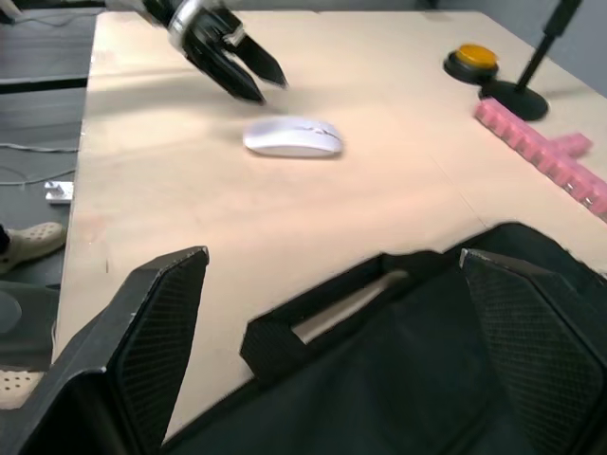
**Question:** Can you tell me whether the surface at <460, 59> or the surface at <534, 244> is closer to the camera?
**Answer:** The surface at <534, 244>.

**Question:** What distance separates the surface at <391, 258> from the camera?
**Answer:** 0.303 meters.

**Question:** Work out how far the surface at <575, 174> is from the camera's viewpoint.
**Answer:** 0.421 meters.

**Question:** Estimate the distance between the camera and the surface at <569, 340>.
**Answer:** 0.063 meters.

